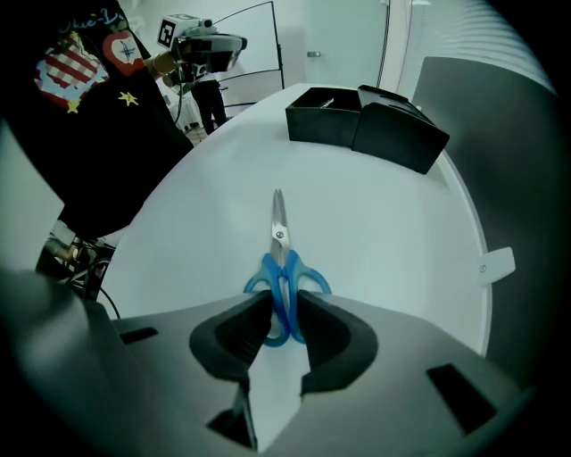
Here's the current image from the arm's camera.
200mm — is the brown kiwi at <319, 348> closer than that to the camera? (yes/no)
Not in view.
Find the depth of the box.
Approx. 169mm.
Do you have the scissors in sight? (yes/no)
Yes.
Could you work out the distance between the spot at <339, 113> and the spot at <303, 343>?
Approx. 268mm.
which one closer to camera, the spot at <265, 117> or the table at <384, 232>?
The table at <384, 232>.
